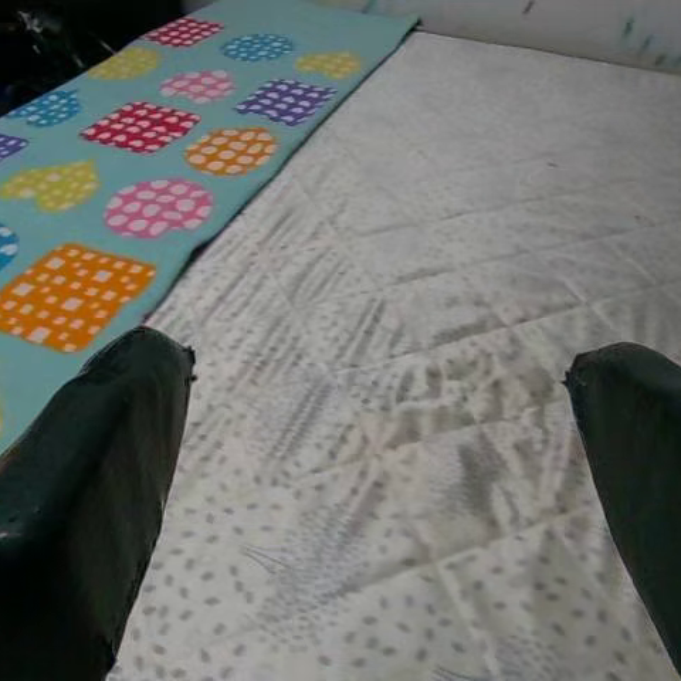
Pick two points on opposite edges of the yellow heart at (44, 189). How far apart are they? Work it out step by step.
Actual span ≈ 11.6 cm
Edge pixels: (1, 196), (98, 182)
Span in pixels = √((98 − 1)² + (196 − 182)²) = 98 px
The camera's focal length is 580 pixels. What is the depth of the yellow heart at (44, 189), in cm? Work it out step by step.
Depth = focal length × actual span ÷ span in pixels = 580 × 11.6 ÷ 98 = 68.7 cm
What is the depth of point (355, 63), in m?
1.012
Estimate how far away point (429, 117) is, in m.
0.889
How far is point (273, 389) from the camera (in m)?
0.512
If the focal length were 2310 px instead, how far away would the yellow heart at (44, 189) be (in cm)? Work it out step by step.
Depth = focal length × actual span ÷ span in pixels = 2310 × 11.6 ÷ 98 = 273.4 cm
